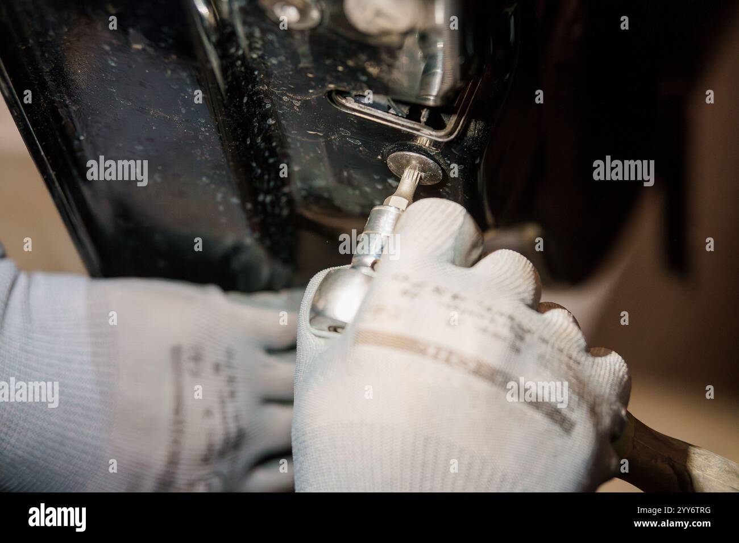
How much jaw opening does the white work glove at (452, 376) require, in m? Best guess: 0.099 meters.
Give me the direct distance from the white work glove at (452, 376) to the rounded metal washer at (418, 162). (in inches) 3.0 inches
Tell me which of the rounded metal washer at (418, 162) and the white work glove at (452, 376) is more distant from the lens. The rounded metal washer is farther.
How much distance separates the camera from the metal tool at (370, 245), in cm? Depth: 17.6 centimeters.
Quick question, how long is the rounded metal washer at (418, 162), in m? Roughly 0.020 meters at its longest.
